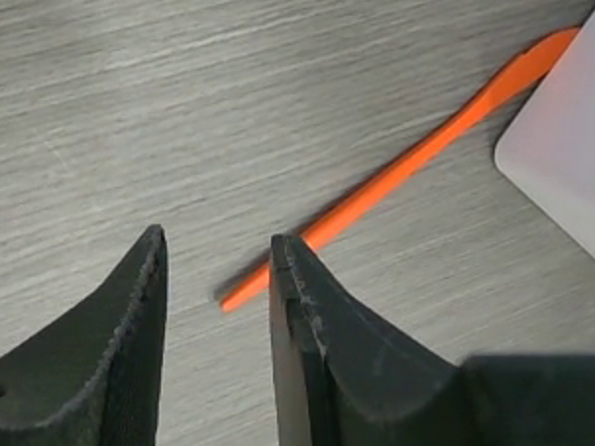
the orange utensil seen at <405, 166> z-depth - 300 millimeters.
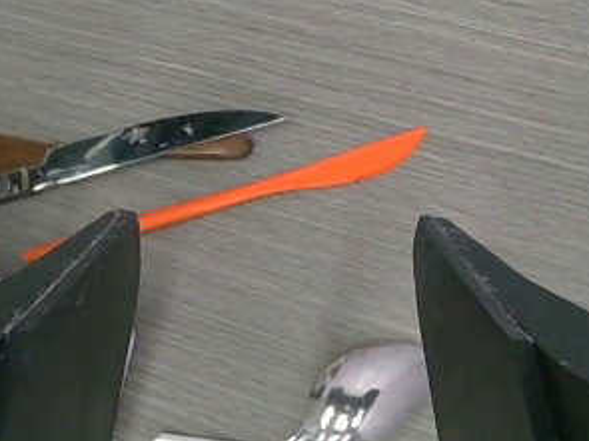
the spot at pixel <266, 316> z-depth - 335 millimeters.
